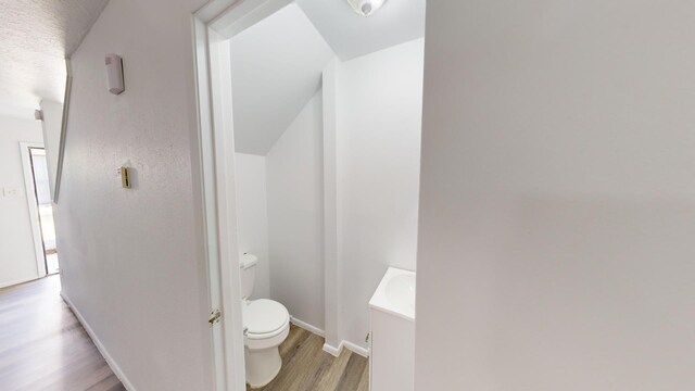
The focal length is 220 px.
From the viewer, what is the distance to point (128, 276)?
1.15 meters

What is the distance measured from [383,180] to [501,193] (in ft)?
3.90

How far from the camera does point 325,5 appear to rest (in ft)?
3.65

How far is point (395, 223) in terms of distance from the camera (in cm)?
152

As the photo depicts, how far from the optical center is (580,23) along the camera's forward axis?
285mm

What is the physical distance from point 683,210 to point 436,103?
32 centimetres

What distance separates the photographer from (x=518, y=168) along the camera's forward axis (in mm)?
329

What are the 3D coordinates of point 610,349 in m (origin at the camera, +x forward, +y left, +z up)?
(0.29, -0.35, -0.21)

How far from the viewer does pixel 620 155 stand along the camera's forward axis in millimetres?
272

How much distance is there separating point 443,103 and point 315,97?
1.49 meters

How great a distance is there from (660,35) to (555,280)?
12.6 inches

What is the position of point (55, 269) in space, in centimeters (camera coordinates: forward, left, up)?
(314, 424, -108)

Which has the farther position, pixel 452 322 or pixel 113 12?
pixel 113 12

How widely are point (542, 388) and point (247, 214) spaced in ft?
6.44

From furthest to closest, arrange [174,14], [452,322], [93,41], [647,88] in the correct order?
1. [93,41]
2. [174,14]
3. [452,322]
4. [647,88]

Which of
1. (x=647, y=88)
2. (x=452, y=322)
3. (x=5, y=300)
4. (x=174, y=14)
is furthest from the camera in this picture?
(x=5, y=300)

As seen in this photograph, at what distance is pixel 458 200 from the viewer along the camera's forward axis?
0.38 metres

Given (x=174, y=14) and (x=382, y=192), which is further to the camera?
(x=382, y=192)

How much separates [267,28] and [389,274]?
63.9 inches

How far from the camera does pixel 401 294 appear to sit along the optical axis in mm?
1373

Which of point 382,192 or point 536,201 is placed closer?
point 536,201

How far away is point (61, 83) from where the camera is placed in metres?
1.88

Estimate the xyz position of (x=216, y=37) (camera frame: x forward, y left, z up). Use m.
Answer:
(0.75, 0.46, 0.55)
